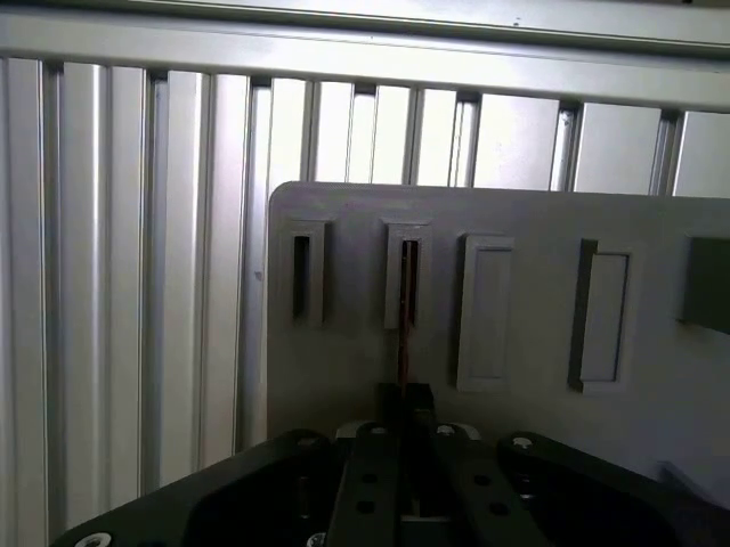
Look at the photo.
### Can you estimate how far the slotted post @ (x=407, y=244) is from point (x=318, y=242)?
about 0.031 meters

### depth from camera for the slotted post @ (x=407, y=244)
about 0.160 meters

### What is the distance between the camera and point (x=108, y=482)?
about 0.191 meters

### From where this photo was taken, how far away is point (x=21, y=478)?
about 0.191 meters

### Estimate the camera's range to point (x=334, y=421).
about 0.177 meters

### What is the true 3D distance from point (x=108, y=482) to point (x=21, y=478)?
about 0.037 meters

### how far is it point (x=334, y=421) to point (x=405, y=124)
about 0.118 meters

